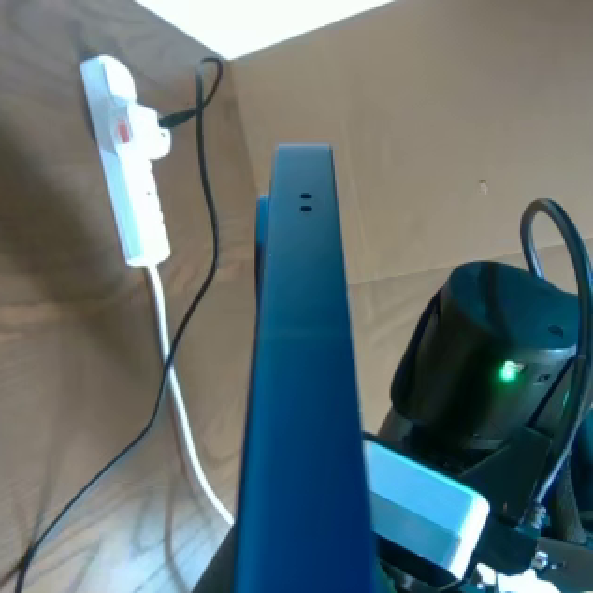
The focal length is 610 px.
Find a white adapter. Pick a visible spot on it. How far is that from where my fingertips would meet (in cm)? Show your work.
Where the fingertips would meet: pixel (277, 552), depth ≈ 9.5 cm
White adapter: pixel (131, 137), depth ≈ 57.5 cm
Ahead = object depth − fingertip depth = 57.5 − 9.5 = 48.0 cm
Right of the fingertips ≈ -14.3 cm
Down from the fingertips ≈ -22.3 cm
Straight-line distance = √(ahead² + right² + down²) = √(48.0² + (-14.3)² + (-22.3)²) = 54.8 cm
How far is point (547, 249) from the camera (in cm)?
88.1
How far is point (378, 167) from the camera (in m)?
0.943
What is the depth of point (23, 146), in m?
0.494
